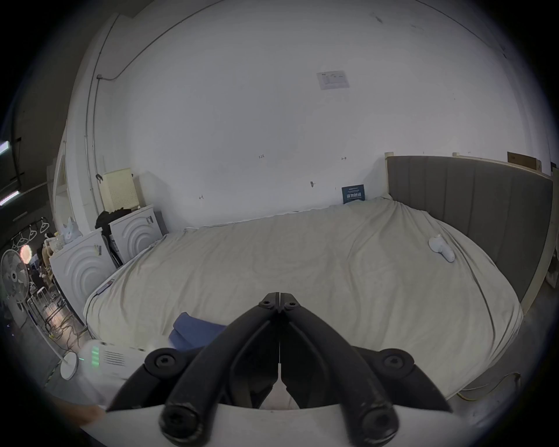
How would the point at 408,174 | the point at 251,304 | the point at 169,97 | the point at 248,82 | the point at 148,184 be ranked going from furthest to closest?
the point at 148,184
the point at 169,97
the point at 248,82
the point at 408,174
the point at 251,304

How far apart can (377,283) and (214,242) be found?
2.880 ft

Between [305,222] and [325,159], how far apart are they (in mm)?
539

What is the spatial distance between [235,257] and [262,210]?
0.69 m

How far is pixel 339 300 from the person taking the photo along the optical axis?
377 millimetres

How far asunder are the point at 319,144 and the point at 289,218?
1.963 feet

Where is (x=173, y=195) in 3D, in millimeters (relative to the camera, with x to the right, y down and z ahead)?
(-1088, -296, 1465)

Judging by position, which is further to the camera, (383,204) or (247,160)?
(247,160)

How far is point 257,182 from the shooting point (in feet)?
4.23

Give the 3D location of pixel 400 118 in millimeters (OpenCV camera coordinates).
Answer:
(957, -831, 901)

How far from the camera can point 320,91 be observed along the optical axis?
3.141ft

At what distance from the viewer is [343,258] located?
52.8 cm

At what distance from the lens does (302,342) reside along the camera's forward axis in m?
0.07

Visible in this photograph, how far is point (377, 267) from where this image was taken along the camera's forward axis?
44.3cm

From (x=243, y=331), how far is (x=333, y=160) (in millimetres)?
1263

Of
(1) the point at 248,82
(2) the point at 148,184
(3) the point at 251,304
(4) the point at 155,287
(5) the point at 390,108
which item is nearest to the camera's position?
(3) the point at 251,304

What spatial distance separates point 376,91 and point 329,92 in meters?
0.39

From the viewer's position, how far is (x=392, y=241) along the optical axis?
0.53 m

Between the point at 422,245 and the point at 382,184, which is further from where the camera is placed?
the point at 382,184

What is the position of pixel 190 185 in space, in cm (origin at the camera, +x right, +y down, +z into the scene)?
(-84.1, -36.0, 139.7)

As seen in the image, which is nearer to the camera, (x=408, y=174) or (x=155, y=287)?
(x=155, y=287)

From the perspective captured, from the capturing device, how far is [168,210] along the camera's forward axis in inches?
60.80

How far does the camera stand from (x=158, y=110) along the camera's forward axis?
1155 millimetres
